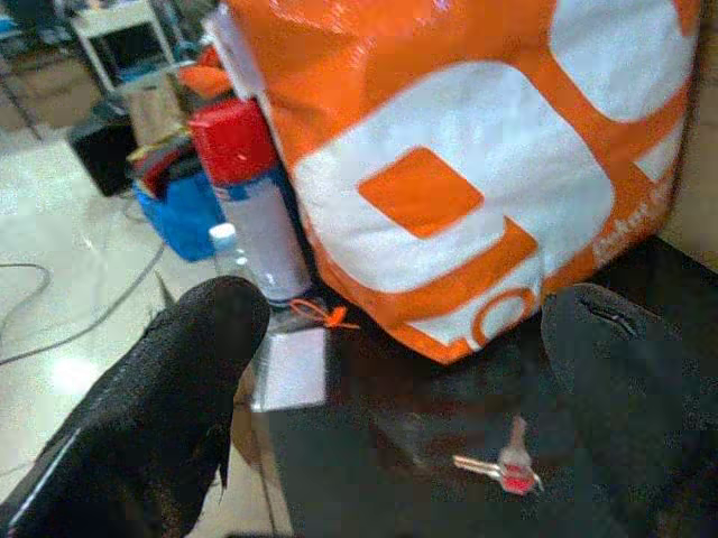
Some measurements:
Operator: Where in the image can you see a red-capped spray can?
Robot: [249, 185]
